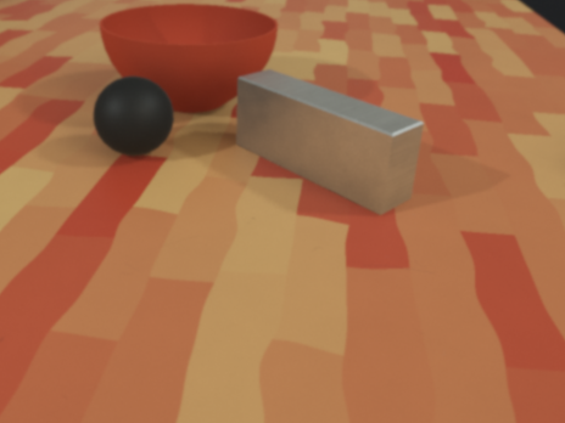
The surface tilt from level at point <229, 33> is 70 degrees.
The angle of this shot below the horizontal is 31 degrees.
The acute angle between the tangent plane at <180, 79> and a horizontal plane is 65 degrees.
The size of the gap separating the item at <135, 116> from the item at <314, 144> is 0.03 m.
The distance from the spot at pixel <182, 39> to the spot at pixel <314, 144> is 0.16 m.
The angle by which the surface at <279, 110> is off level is 90 degrees.
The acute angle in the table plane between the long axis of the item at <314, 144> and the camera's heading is 47 degrees.
